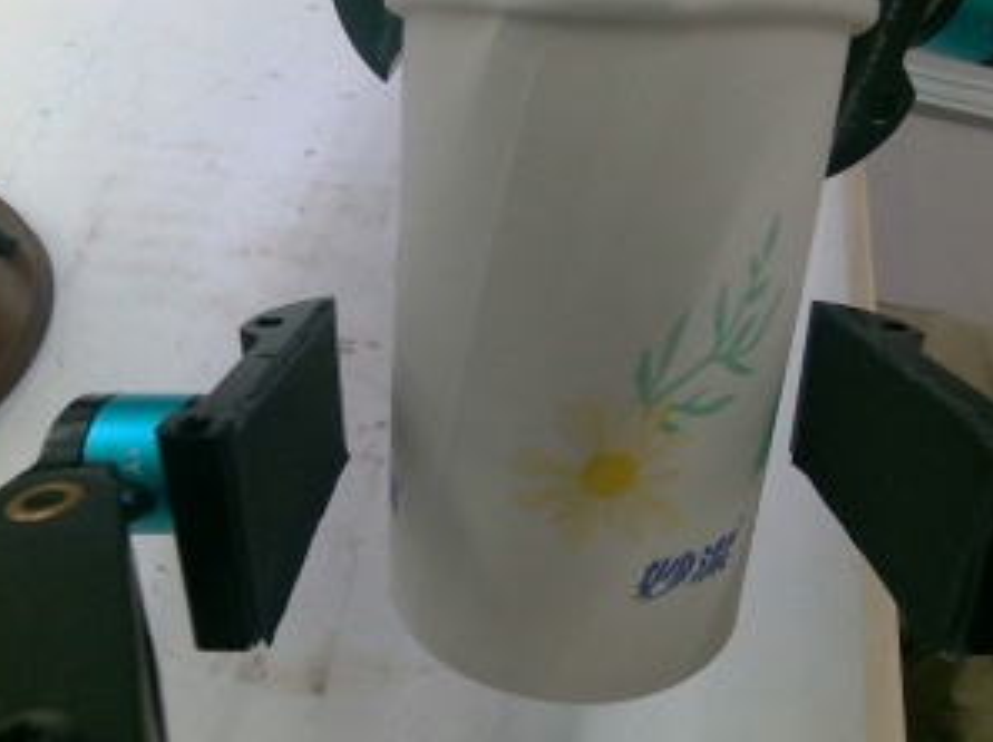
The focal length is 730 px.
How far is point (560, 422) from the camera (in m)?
0.08
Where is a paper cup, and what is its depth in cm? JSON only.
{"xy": [620, 91], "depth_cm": 6.5}
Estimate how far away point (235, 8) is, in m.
0.31
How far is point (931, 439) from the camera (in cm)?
7.4
